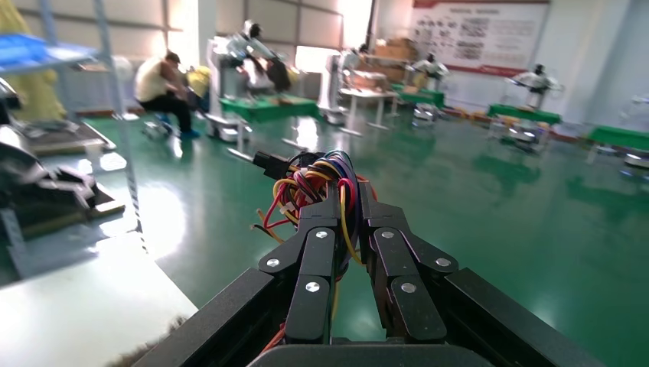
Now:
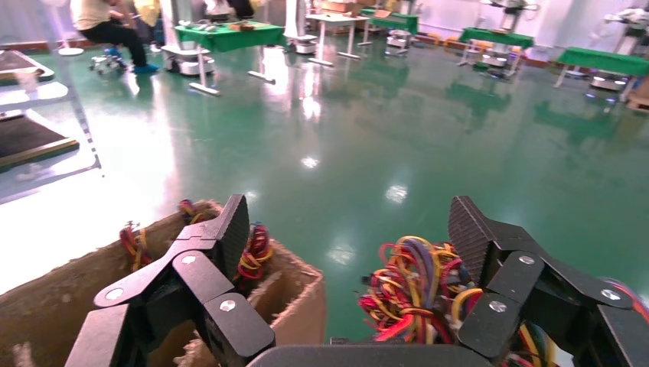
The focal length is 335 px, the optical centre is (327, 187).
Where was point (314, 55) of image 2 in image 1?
[344, 125]
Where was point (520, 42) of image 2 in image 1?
[547, 119]
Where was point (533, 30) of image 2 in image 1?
[559, 108]
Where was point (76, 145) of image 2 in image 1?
[123, 208]
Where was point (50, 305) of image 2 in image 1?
out of view
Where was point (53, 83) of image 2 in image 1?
[114, 154]
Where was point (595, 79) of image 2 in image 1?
[630, 157]
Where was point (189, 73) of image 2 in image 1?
[228, 140]
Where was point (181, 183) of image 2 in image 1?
[211, 246]
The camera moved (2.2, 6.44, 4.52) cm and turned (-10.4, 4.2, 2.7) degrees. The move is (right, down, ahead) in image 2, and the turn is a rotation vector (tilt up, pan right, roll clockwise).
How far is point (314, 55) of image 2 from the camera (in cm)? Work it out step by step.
In image 1: (344, 125)
Lens distortion: small
Corrected for the turn = (344, 125) rotated by (10.4, -4.2, -2.7) degrees = (315, 59)
Shift in y = 59 − 55 = 4 px, too small to triangulate
Depth ≈ 545.6 cm
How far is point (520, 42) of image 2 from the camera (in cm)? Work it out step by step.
In image 1: (547, 119)
Lens distortion: small
Corrected for the turn = (547, 119) rotated by (10.4, -4.2, -2.7) degrees = (520, 47)
Shift in y = 47 − 42 = 5 px, too small to triangulate
Depth ≈ 511.1 cm
